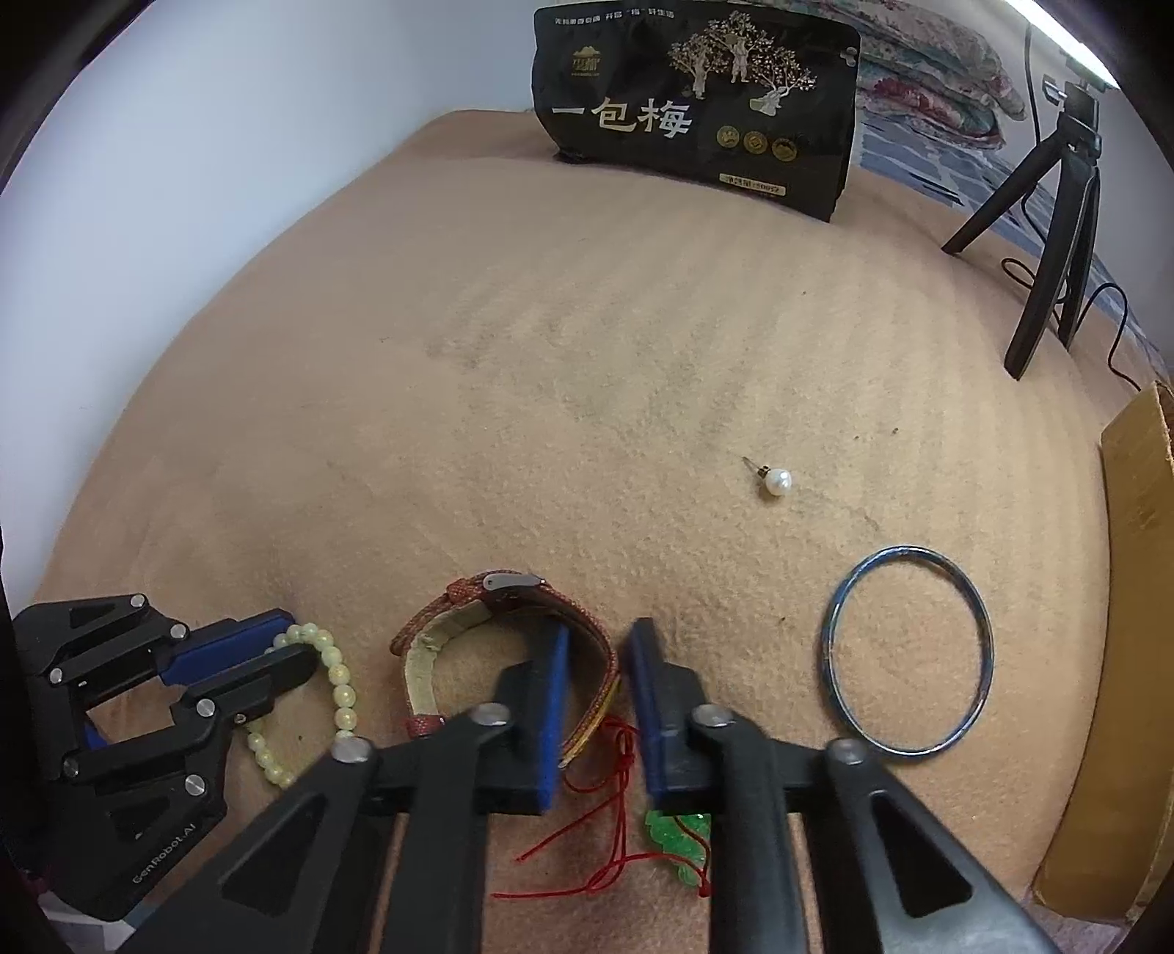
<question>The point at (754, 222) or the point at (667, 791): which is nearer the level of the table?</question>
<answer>The point at (754, 222).</answer>
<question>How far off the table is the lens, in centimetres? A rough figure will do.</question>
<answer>~13 cm.</answer>
